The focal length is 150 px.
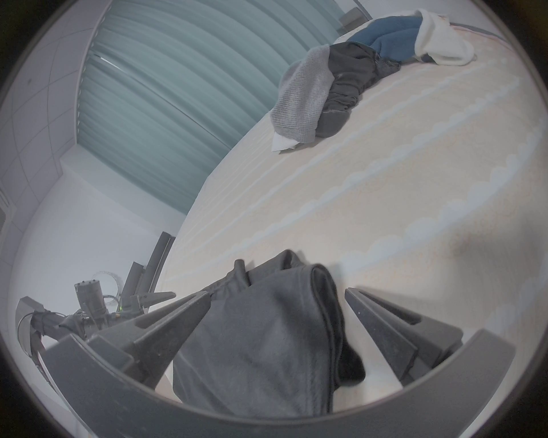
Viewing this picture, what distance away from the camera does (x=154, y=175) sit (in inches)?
69.47

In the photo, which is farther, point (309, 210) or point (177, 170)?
point (177, 170)

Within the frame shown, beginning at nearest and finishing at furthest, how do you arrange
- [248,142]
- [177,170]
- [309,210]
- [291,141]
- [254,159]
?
[309,210]
[291,141]
[254,159]
[248,142]
[177,170]

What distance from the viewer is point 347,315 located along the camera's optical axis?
3.37 inches

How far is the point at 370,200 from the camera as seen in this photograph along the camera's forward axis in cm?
11.5

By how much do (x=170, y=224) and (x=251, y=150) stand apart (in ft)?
7.746

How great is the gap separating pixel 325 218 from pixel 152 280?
2.551m

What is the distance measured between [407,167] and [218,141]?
1.719 meters

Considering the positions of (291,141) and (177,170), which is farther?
(177,170)

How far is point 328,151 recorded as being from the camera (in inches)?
7.62

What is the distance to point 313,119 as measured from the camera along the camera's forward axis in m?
0.190

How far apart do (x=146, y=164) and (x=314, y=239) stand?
2480mm

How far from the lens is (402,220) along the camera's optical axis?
88 mm

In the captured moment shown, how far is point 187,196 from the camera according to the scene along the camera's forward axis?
2.087 meters

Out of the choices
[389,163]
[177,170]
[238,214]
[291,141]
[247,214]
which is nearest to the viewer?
[389,163]

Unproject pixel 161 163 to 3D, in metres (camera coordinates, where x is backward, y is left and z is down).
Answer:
(-1.624, 1.513, -0.751)

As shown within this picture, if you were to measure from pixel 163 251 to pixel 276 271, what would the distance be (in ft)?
8.482

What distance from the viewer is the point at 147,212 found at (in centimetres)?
194.9

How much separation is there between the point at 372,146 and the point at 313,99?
12.2cm

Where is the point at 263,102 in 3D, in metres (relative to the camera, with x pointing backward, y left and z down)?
(-1.129, 0.091, -1.062)

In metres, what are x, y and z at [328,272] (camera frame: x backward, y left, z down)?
(-0.111, -0.044, 0.043)

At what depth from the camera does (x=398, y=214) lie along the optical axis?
9.3cm
